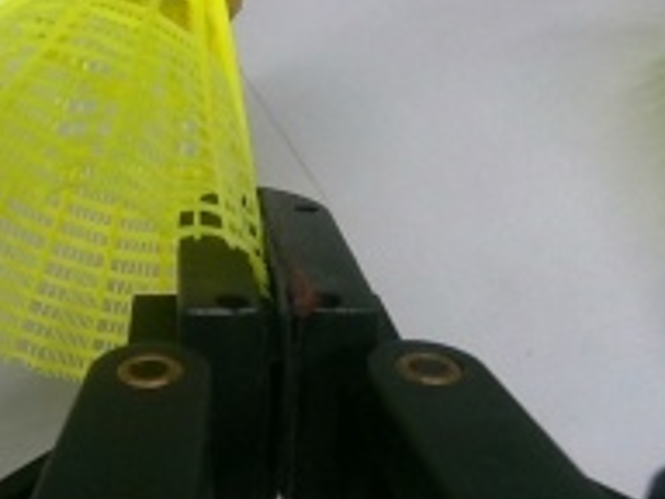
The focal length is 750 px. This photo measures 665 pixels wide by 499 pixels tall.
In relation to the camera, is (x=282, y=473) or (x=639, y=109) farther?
(x=639, y=109)

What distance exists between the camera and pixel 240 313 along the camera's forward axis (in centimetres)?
8.4

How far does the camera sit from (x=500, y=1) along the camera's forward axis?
18.4cm

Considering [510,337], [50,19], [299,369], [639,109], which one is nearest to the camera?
[299,369]

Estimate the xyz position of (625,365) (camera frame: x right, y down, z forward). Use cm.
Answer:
(5.7, 2.4, 15.9)

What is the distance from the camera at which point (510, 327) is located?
0.157 metres

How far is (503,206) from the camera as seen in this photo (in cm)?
16.7

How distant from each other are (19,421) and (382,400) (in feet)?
0.280

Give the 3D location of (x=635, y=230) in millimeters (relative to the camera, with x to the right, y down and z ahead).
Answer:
(62, -3, 170)

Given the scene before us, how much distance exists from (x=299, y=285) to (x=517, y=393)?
7.8cm

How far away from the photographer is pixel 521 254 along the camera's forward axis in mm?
163

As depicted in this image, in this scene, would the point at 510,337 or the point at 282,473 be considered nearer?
the point at 282,473

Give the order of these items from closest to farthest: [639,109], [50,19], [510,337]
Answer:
1. [50,19]
2. [510,337]
3. [639,109]

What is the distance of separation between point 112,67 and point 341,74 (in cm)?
7.0

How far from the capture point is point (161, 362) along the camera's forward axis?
3.07 inches

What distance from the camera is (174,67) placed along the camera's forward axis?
11.2 cm

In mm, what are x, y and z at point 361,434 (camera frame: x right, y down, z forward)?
(3, 20, 82)

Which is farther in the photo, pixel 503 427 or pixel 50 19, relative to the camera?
pixel 50 19

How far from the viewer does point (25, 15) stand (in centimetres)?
10.3

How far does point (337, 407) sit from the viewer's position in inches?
3.41

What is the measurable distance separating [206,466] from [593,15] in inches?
6.15

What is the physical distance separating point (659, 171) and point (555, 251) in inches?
1.24

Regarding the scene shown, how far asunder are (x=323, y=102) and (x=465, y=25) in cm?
3.9
